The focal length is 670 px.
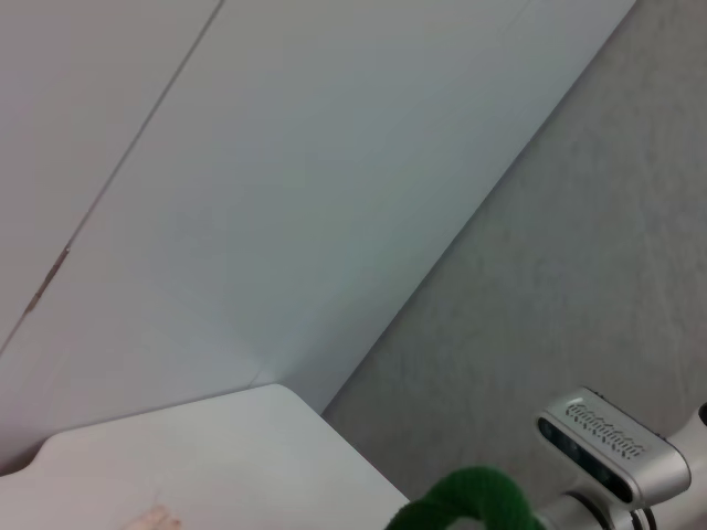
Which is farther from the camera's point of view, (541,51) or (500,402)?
(500,402)

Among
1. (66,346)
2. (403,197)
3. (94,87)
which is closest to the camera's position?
(94,87)

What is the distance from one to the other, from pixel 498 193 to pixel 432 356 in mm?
282

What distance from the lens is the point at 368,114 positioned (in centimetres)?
55.7

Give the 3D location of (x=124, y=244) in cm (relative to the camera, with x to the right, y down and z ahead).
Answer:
(-13.6, -1.4, 41.6)

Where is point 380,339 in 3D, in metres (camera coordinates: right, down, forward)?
(0.058, 0.120, 1.123)

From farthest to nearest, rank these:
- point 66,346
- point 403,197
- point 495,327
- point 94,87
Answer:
point 495,327, point 403,197, point 66,346, point 94,87

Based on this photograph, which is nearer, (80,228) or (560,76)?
(80,228)

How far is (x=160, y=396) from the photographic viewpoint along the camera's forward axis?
1.933ft

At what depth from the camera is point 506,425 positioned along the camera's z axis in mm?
1064

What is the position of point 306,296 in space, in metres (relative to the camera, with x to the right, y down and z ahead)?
(-0.042, 0.030, 0.709)

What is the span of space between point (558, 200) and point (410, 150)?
433mm

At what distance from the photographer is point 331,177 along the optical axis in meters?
0.577

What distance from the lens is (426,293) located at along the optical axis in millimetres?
1096

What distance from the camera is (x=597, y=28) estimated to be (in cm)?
91.6

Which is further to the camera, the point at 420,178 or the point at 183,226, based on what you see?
the point at 420,178

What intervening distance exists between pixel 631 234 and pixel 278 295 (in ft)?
1.956

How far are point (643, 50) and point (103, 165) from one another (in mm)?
877

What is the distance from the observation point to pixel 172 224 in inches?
17.41

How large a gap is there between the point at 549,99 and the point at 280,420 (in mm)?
588

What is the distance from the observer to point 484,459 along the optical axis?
1.080 metres

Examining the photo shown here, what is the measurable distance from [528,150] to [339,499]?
61.9 centimetres

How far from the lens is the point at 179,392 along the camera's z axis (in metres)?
0.611
